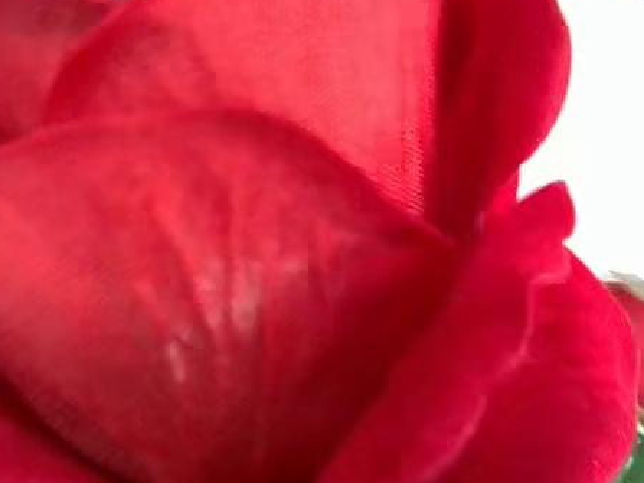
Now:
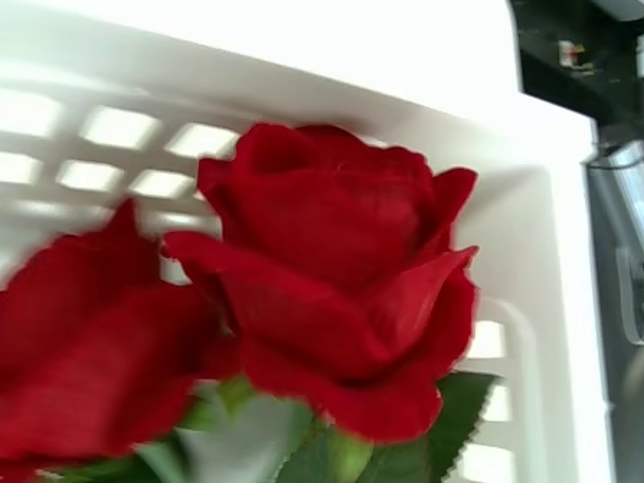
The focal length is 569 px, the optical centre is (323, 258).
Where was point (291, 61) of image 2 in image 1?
out of view
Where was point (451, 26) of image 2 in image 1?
out of view
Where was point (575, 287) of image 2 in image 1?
out of view
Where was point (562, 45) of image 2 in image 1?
out of view
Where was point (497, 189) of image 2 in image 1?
out of view
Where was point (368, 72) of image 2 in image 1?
out of view
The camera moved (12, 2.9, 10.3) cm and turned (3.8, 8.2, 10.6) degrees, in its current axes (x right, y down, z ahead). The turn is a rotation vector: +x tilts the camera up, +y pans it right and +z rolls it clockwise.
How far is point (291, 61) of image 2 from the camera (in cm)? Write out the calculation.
Same point in image 1: out of view, so can't triangulate
Depth by eye ~ 13.9 cm
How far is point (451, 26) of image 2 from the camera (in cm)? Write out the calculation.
Same point in image 1: out of view, so can't triangulate
Depth by eye ~ 35.8 cm
